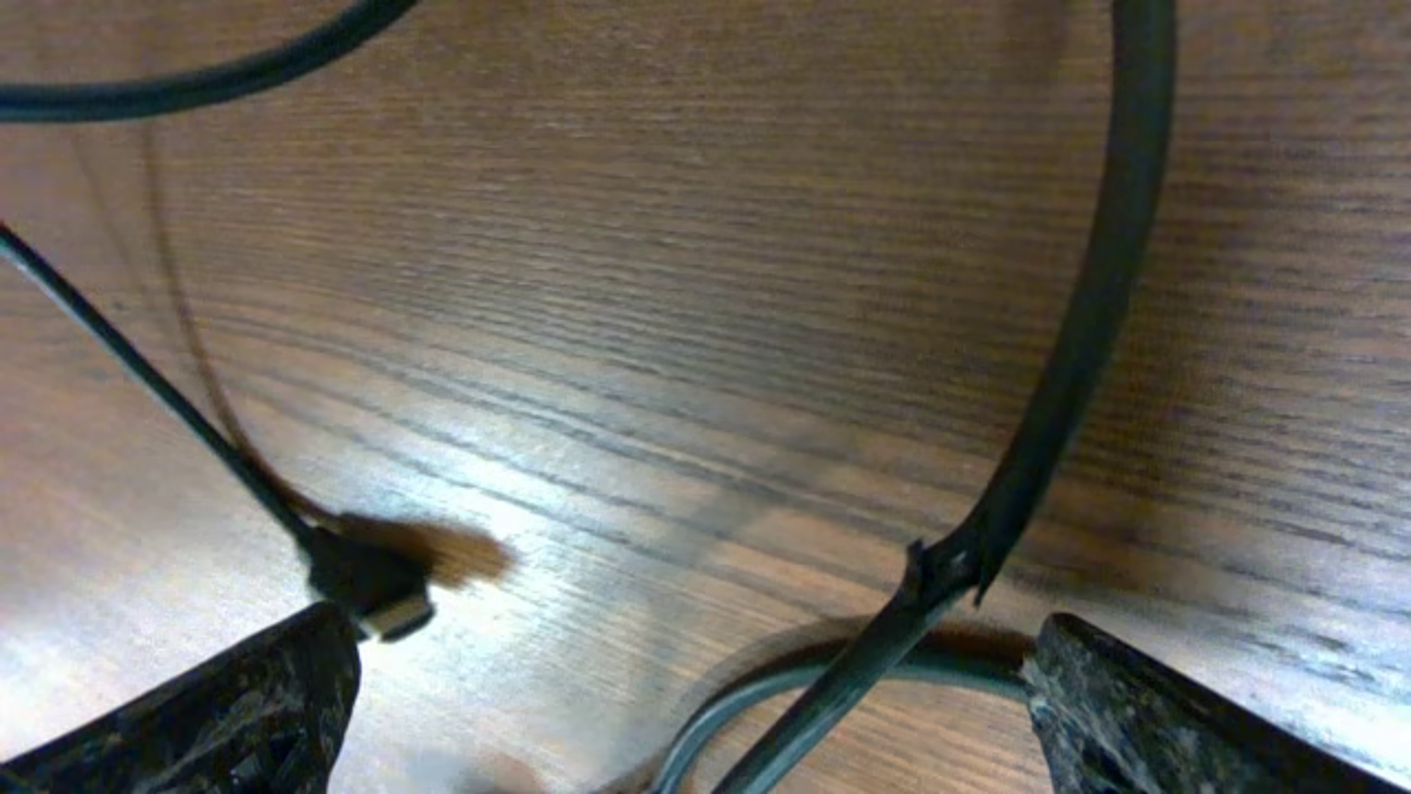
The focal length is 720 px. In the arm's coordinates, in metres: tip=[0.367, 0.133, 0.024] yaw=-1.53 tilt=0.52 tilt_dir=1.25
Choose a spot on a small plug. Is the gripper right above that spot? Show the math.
Small plug: pixel (364, 576)
Where the gripper would land: (796, 549)
Offset right in the picture ≈ -0.111 m
Offset up in the picture ≈ -0.031 m
Picture right, in the arm's axes = (cos(yaw), sin(yaw)) = (cos(-1.53), sin(-1.53)) = (0.041, -0.999)
Picture up, in the arm's axes = (-sin(yaw), cos(yaw)) = (0.999, 0.041)
Move = offset right × picture right + offset up × picture up = -0.111 × (0.041, -0.999) + (-0.031) × (0.999, 0.041) = (-0.036, 0.110) m
Target = tip + move = (0.367, 0.133) + (-0.036, 0.110) = (0.331, 0.243) m
Length of the move = √((-0.036)² + 0.110²) = 0.116 m
Lined up (within 0.02 m)? 0.116 ≥ 0.02, so no
